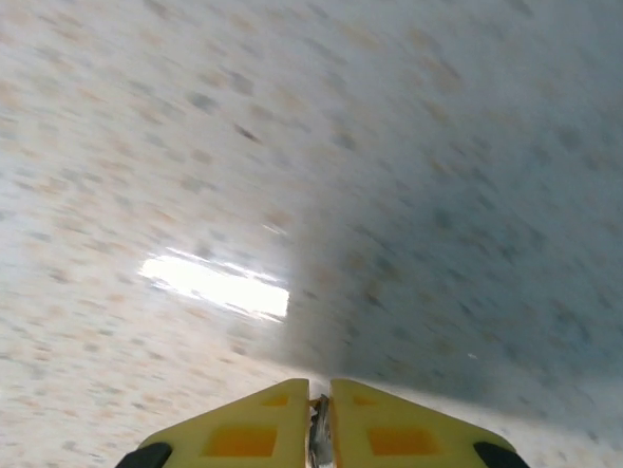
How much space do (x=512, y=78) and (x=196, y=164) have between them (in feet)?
0.219

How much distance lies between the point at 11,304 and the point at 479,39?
139 mm

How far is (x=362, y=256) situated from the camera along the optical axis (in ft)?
0.302

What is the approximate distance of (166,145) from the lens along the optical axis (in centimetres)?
9.5

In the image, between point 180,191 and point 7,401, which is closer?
point 180,191

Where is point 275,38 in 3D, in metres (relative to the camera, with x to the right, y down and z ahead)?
(-0.007, -0.039, 0.083)

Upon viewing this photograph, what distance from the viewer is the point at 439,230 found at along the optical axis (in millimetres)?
87

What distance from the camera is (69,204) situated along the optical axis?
10.5 centimetres

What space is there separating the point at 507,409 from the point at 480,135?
0.063 m

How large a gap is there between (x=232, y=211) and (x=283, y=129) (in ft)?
0.073

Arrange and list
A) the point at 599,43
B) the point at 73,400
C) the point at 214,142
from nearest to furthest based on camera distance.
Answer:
the point at 599,43, the point at 214,142, the point at 73,400

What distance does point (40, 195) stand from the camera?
0.349ft

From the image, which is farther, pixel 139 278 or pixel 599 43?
pixel 139 278

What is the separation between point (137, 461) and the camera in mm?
59

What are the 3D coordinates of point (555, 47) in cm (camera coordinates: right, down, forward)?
(4.3, -3.3, 7.3)

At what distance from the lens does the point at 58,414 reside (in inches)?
5.08

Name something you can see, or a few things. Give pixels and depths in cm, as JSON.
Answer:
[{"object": "table", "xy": [449, 146], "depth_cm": 8.2}, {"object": "key", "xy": [319, 452], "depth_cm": 10.4}]

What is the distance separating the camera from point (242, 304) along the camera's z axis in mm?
102
